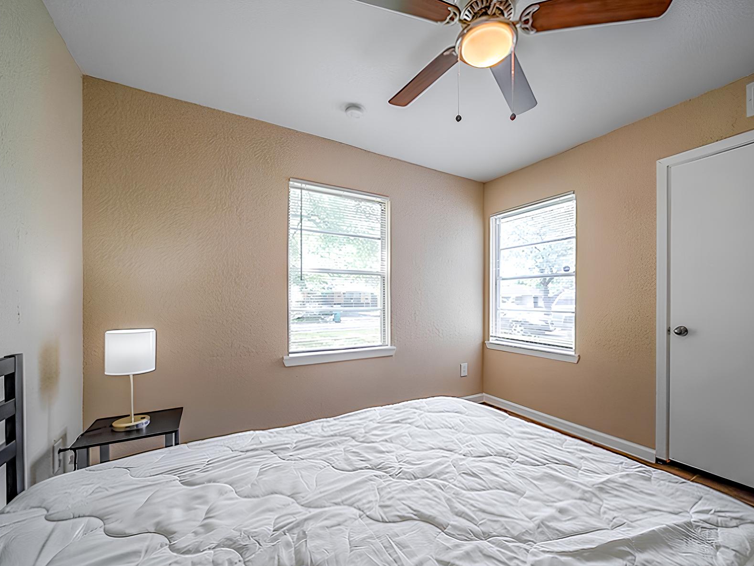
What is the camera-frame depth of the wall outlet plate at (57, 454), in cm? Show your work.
Edges: (58, 439), (58, 475)
Real span across the view ~ 18.7 cm
Span in the image = 475 - 439 = 36 px
Focal length ~ 350 px
Distance = focal length * real span / span in the image = 350 * 18.7 / 36 = 181.8 cm
